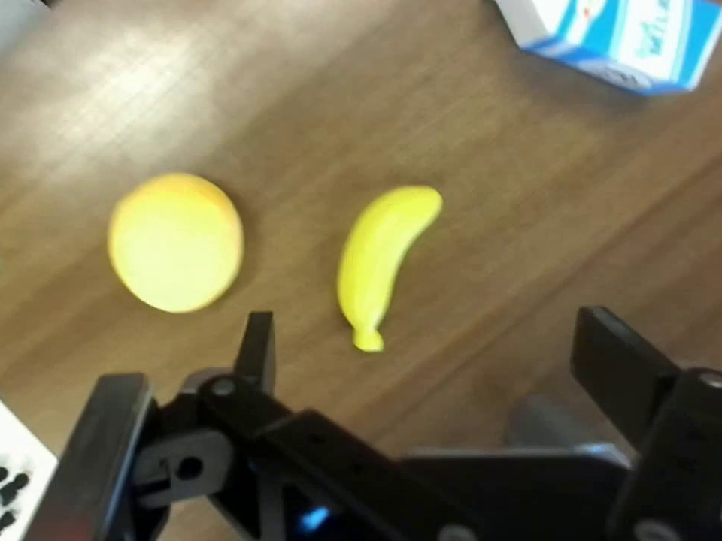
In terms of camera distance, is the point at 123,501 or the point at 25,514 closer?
the point at 123,501

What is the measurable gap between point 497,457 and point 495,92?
258 mm

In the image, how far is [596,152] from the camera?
1.071 ft

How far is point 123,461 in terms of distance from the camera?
0.294ft

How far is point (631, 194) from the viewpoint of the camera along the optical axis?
0.33 meters

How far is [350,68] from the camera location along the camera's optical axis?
30.2 centimetres

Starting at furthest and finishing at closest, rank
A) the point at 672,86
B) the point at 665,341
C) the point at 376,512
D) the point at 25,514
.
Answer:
1. the point at 25,514
2. the point at 665,341
3. the point at 672,86
4. the point at 376,512

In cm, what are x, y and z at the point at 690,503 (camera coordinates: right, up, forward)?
(4.5, -3.2, 7.8)

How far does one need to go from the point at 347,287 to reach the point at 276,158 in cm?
8.3

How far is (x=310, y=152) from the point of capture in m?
0.31

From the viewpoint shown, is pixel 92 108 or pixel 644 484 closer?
pixel 644 484

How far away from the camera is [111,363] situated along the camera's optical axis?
322 millimetres

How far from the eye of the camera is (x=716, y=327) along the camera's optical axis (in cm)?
35.6

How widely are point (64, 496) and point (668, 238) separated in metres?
0.35

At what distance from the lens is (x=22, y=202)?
298 mm

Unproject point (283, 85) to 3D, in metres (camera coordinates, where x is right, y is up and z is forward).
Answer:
(-0.043, 0.101, 0.300)

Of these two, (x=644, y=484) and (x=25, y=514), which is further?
(x=25, y=514)

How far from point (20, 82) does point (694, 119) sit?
37.5 cm

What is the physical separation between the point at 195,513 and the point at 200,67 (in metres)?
0.27

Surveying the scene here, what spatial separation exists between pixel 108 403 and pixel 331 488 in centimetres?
5.0

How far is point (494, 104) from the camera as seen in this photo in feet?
1.03

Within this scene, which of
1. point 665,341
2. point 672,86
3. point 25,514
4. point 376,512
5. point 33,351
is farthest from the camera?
point 25,514

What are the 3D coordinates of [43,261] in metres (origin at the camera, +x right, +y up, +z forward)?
(-0.181, 0.005, 0.306)
